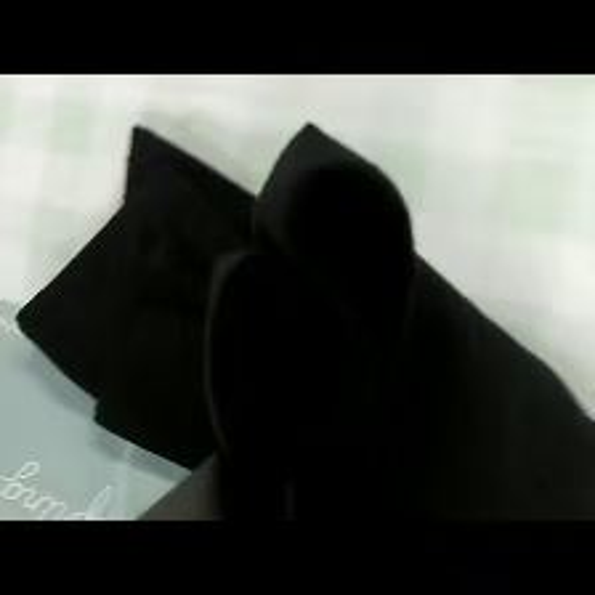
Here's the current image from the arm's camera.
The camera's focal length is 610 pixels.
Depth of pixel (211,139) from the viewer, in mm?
413 mm
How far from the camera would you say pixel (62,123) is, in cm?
45.2 cm
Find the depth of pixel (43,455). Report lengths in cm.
44.8 cm
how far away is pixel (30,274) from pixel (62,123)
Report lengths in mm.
115 mm
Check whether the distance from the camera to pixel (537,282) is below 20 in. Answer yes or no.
yes
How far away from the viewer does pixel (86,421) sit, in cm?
43.6 cm
